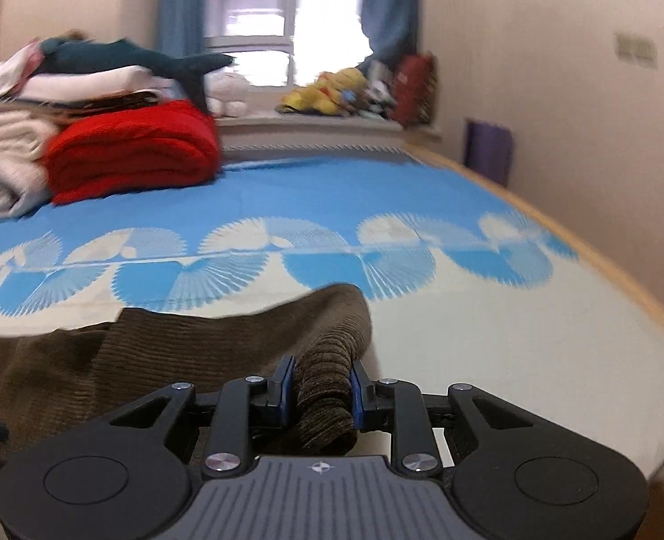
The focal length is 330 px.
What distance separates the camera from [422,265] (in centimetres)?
57.0

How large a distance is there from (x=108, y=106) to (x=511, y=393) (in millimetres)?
1221

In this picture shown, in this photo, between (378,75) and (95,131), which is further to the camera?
(378,75)

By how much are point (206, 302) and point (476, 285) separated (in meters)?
0.425

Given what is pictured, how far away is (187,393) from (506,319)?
46.9 centimetres

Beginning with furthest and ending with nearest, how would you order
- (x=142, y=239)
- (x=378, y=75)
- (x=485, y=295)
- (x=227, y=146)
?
(x=378, y=75), (x=227, y=146), (x=142, y=239), (x=485, y=295)

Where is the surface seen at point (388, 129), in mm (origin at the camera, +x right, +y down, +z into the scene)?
(267, -661, 1458)

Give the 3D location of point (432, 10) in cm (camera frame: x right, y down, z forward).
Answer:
(53.3, -136.4, 129.7)

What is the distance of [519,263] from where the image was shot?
0.601m

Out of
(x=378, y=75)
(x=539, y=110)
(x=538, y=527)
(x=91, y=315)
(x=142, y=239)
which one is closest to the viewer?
(x=538, y=527)

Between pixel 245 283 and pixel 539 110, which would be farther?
pixel 539 110

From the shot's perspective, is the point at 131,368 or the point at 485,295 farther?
the point at 485,295

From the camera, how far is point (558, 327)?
426 millimetres

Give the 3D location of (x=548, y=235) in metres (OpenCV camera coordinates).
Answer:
(0.530, -0.090, 0.694)

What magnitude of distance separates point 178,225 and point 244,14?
197.2 cm

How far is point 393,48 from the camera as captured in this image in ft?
5.162

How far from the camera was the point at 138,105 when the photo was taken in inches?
32.79

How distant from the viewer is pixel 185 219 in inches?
27.60

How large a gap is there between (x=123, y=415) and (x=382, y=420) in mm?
72

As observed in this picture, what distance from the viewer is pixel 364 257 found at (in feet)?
1.910

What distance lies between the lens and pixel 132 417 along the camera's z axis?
69 mm

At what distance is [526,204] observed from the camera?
82.2cm

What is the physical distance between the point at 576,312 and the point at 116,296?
0.756 meters
